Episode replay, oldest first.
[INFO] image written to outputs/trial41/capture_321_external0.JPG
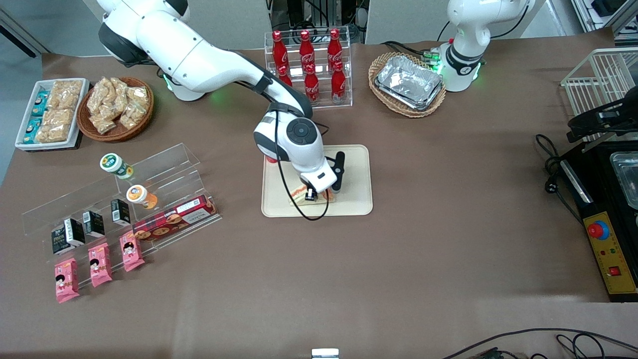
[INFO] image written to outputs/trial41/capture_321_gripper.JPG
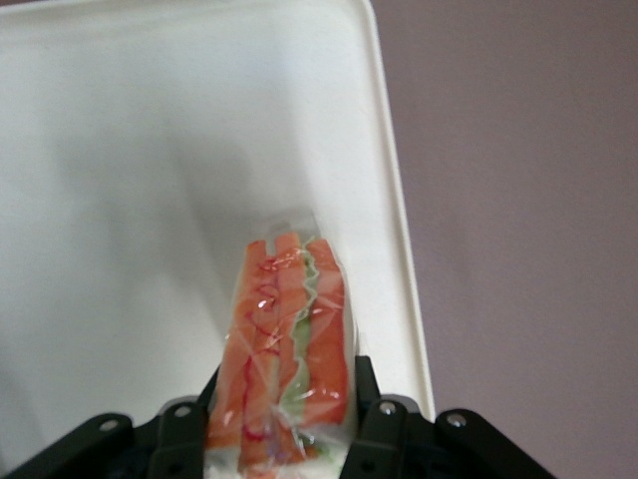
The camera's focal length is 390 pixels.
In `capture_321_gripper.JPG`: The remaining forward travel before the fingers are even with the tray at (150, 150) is 0.067 m.
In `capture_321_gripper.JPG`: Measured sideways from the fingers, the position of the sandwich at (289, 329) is 0.003 m to the left.
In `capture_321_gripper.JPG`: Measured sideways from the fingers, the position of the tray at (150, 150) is 0.086 m to the left.
